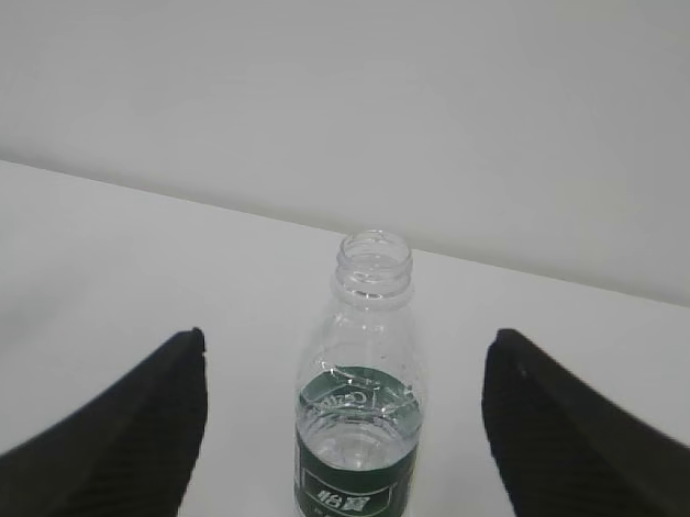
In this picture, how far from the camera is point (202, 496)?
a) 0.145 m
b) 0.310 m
b

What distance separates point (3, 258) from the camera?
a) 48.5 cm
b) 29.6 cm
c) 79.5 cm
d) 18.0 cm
a

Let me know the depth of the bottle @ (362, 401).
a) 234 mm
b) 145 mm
a

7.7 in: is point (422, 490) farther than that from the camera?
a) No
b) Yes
b

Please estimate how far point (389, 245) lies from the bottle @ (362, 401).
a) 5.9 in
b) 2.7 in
b

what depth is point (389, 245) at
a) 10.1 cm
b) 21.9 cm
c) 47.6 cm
b

